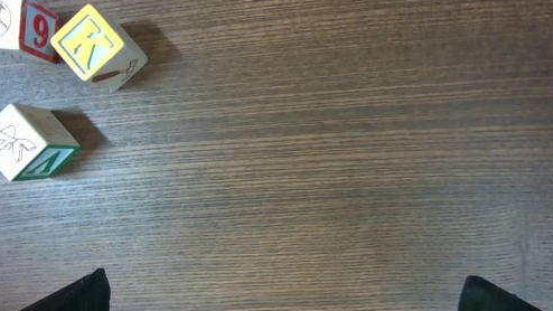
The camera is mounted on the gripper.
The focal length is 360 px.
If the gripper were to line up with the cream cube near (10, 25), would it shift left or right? left
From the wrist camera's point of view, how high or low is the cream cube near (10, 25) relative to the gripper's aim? 2.3 inches up
